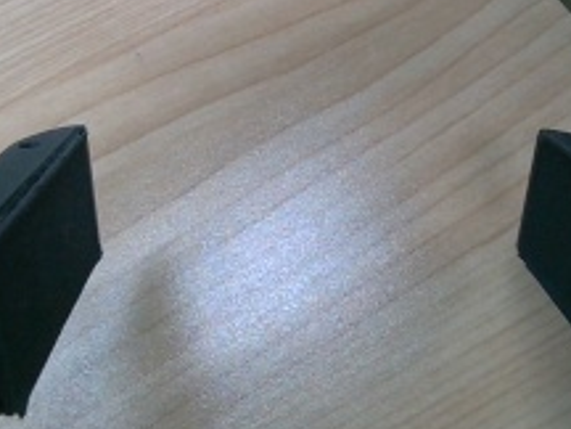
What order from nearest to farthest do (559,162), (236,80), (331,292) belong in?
1. (559,162)
2. (331,292)
3. (236,80)

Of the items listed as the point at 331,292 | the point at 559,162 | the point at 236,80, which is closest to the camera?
the point at 559,162

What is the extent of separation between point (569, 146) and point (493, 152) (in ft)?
0.116

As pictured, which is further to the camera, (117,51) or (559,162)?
(117,51)

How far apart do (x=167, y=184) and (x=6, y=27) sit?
66 mm

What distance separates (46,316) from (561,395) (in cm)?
9.0

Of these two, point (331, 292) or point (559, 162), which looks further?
point (331, 292)

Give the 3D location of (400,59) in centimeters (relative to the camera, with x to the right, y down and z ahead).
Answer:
(2.8, -3.7, 13.6)

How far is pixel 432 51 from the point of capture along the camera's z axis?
0.137 metres

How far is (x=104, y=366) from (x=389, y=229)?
0.063 meters

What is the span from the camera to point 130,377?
0.365 ft

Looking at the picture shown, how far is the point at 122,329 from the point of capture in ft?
0.377

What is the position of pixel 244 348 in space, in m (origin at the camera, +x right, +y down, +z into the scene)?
(-0.008, 0.026, 0.113)

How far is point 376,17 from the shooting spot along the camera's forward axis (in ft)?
0.465

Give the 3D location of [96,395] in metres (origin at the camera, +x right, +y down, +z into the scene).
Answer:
(-0.036, 0.034, 0.110)

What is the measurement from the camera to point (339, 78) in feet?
0.444

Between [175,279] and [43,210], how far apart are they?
0.041 metres

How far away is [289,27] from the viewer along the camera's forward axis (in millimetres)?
142

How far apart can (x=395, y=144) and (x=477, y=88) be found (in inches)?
0.97

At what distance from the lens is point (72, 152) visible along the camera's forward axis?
0.303 feet

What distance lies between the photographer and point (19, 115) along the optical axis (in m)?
0.135

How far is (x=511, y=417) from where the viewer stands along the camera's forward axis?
106mm

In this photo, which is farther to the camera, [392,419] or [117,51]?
[117,51]
